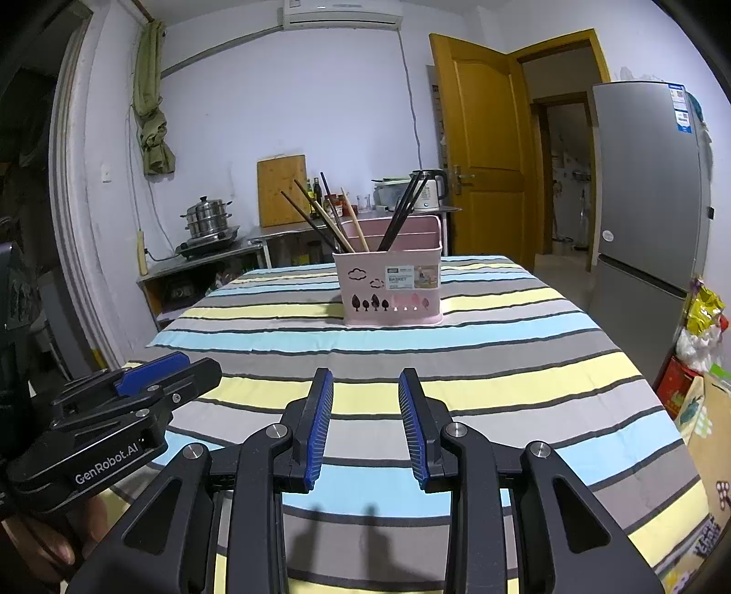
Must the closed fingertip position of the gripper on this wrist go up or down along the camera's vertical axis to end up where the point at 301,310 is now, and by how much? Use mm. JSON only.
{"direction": "up", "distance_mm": 29}

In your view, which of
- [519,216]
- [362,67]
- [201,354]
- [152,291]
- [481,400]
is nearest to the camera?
[481,400]

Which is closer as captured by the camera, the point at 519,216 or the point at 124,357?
the point at 124,357

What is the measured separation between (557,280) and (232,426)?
9.239 ft

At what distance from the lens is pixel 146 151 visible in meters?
1.15

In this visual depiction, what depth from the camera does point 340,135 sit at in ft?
5.21

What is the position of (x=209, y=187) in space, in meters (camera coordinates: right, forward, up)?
(-0.988, 1.489, 0.762)

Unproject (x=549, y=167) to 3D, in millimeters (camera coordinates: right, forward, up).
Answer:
(2269, 2563, 1698)

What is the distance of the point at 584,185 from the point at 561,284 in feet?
7.13

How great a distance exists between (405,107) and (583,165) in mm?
2992

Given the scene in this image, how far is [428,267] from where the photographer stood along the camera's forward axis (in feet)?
1.16

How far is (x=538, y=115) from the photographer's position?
226.6 cm

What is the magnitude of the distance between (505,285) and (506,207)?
5.262 feet

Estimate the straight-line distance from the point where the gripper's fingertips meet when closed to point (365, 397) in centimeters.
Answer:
14.9

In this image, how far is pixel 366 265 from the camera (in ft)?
1.21

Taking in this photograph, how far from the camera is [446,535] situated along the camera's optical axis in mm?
131

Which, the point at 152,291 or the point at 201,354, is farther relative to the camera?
the point at 152,291

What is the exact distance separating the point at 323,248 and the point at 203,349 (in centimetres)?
140.4

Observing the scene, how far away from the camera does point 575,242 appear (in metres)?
3.03

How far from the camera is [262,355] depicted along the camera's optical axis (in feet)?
1.16

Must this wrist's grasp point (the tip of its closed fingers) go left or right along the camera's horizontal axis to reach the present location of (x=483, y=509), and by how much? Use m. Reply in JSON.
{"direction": "right", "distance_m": 0.026}

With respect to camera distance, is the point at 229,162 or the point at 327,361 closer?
the point at 327,361

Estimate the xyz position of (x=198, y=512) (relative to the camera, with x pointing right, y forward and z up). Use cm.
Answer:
(-4.1, 4.7, -5.1)

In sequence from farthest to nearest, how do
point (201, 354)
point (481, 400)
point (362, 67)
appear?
1. point (362, 67)
2. point (201, 354)
3. point (481, 400)

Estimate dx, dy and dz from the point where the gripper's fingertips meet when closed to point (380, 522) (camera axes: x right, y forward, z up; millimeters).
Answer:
(10, 19, -110)

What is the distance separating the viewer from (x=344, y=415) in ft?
0.82

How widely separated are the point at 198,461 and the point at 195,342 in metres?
0.41
